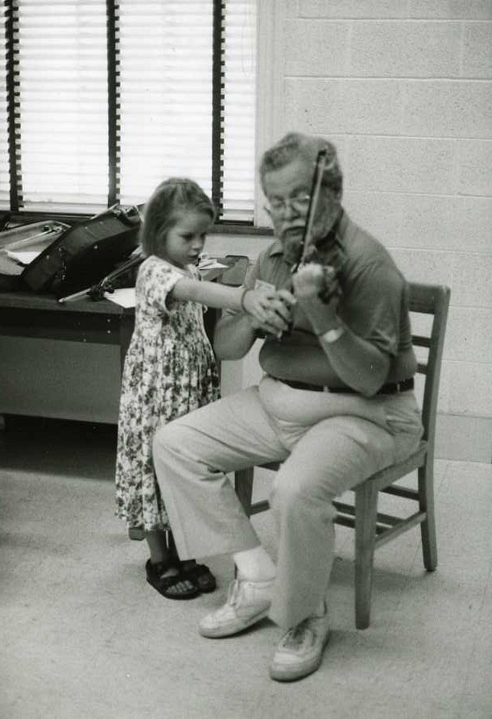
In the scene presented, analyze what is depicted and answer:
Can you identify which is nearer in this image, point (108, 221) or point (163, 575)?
point (163, 575)

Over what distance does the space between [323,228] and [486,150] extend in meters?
1.35

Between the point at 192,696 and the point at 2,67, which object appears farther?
the point at 2,67

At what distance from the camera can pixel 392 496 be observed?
3176 mm

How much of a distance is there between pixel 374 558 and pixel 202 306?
34.0 inches

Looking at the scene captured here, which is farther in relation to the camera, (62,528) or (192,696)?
(62,528)

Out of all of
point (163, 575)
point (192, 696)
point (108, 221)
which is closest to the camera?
point (192, 696)

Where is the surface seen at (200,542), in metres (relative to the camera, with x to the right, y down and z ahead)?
(-0.11, 0.43, 2.27)

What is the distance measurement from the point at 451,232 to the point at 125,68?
134 centimetres

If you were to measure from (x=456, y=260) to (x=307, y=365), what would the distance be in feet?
4.39

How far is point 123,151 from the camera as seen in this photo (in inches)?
142

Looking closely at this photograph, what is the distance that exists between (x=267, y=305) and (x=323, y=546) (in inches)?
21.3

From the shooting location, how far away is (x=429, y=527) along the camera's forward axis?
260cm

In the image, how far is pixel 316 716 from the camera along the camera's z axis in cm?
197

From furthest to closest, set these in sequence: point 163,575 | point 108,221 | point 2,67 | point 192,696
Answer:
point 2,67
point 108,221
point 163,575
point 192,696

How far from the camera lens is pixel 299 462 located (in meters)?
2.10

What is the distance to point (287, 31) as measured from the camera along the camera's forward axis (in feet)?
10.7

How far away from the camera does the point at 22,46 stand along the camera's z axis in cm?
361

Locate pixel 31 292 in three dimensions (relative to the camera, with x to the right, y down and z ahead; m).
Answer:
(-0.67, -0.21, 3.01)

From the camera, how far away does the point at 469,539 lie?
285 cm

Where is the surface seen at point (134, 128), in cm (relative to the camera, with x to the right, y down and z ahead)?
(-42, -86, 359)

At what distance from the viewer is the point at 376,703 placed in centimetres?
201

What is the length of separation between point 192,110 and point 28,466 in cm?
142
